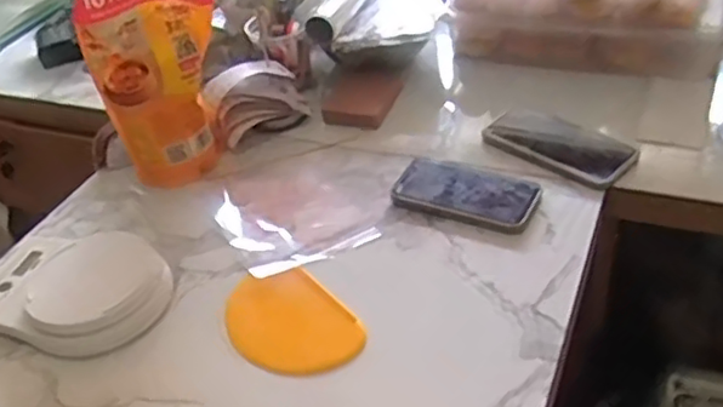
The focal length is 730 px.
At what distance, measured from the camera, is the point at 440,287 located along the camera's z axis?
69.9 centimetres

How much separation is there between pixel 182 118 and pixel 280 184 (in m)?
0.138

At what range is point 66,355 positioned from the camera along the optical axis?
67.9 centimetres

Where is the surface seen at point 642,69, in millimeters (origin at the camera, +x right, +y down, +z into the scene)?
(376, -180, 983)

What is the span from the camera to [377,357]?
25.17 inches

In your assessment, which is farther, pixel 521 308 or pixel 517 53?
pixel 517 53

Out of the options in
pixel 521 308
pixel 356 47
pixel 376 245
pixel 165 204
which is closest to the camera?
pixel 521 308

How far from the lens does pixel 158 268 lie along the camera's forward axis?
2.415 feet

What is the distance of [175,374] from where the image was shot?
64.6 cm

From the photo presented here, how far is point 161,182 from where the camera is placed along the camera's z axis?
2.909 feet

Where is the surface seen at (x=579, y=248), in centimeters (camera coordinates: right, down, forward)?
(21.1, 4.4, 71.0)

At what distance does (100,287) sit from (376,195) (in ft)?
0.994

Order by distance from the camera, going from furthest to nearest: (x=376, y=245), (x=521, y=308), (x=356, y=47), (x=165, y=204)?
(x=356, y=47)
(x=165, y=204)
(x=376, y=245)
(x=521, y=308)

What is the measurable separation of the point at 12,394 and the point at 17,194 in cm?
69.8

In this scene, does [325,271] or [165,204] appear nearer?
[325,271]

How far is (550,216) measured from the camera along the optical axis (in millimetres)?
754

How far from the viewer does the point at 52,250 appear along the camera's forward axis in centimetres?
77.3

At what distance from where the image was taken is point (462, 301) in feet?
2.237

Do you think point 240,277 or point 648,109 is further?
point 648,109

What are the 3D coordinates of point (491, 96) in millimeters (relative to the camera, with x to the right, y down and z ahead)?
(182, -150, 1021)

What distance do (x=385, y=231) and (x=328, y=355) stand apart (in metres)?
0.167

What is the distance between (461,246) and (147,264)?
0.315 meters

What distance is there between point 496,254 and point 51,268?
434 mm
